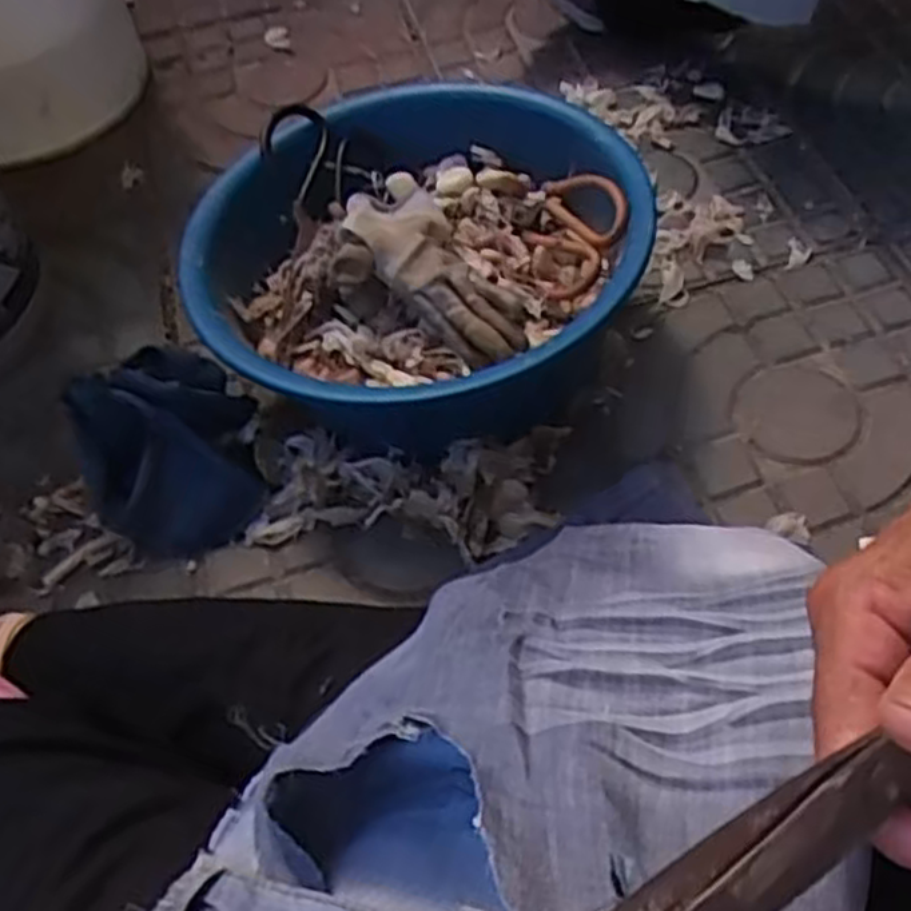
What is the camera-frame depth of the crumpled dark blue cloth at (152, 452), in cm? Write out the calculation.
Edge pixels: (167, 345), (167, 558)
Real span across the line of sight ≈ 15.6 cm
Apparent span = 558 - 345 = 213 px
Focal length ≈ 950 px
Depth = focal length · real span / apparent span = 950 · 15.6 / 213 = 69.6 cm
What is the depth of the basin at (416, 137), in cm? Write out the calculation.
Edge pixels: (176, 259), (650, 259)
Real span across the line of sight ≈ 35.9 cm
Apparent span = 650 - 176 = 474 px
Depth = focal length · real span / apparent span = 950 · 35.9 / 474 = 72.0 cm
